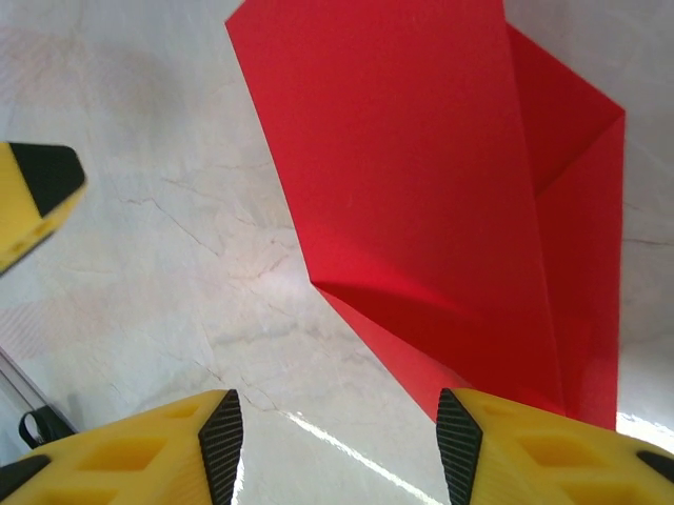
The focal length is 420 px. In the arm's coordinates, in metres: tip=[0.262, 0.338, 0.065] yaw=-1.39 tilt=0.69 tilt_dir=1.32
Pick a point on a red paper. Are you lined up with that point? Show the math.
Red paper: pixel (448, 160)
Where the gripper would land if it went straight down: (418, 349)
Offset right in the picture ≈ 0.009 m
Offset up in the picture ≈ 0.055 m
Picture right, in the arm's axes = (cos(yaw), sin(yaw)) = (cos(-1.39), sin(-1.39)) = (0.180, -0.984)
Picture up, in the arm's axes = (-sin(yaw), cos(yaw)) = (0.984, 0.180)
Move = offset right × picture right + offset up × picture up = 0.009 × (0.180, -0.984) + 0.055 × (0.984, 0.180) = (0.056, 0.001) m
Goal = tip + move = (0.262, 0.338) + (0.056, 0.001) = (0.318, 0.339) m
Distance to move = √(0.056² + 0.001²) = 0.056 m
Lined up (within 0.02 m)? 0.056 ≥ 0.02, so no
